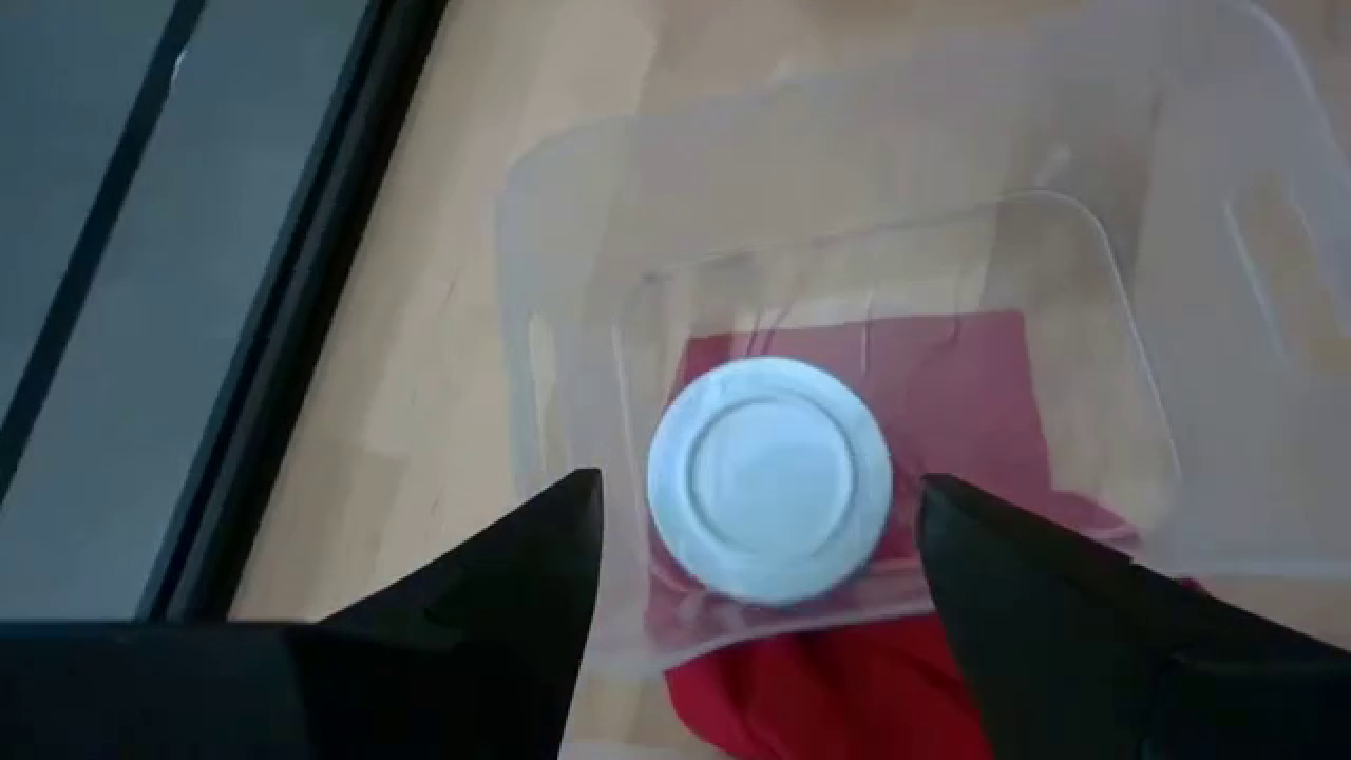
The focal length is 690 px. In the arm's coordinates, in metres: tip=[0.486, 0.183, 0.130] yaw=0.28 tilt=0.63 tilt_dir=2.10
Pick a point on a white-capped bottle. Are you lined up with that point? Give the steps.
White-capped bottle: at (765, 480)
Where the gripper would land if lowered vertically: (752, 513)
Error right in the image ≈ 0.003 m
Error up in the image ≈ 0.005 m
Image right, in the arm's axes = (cos(yaw), sin(yaw)) = (cos(0.28), sin(0.28)) = (0.961, 0.276)
Image up, in the arm's axes = (-sin(yaw), cos(yaw)) = (-0.276, 0.961)
Move = error right · image right + error up · image up = 0.003 · (0.961, 0.276) + 0.005 · (-0.276, 0.961) = (0.002, 0.006) m
Goal = tip + move = (0.486, 0.183) + (0.002, 0.006) = (0.488, 0.189) m
Length of the move = √(0.002² + 0.006²) = 0.006 m
Lined up (within 0.02 m)? 0.006 < 0.02, so yes
